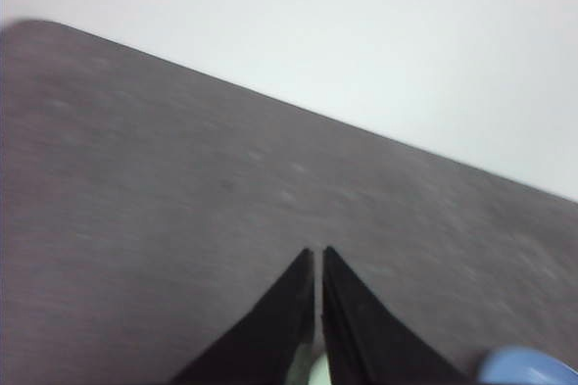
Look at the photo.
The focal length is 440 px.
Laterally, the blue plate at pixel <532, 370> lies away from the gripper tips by 21.9 cm right.
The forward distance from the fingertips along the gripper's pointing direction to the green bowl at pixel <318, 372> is 16.6 cm.
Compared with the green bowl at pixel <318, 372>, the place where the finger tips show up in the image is higher.
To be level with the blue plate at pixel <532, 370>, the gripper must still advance 24.9 cm.
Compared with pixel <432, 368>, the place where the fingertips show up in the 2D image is higher.
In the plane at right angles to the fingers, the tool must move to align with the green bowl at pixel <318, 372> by 0.1 cm left and 21.5 cm down.
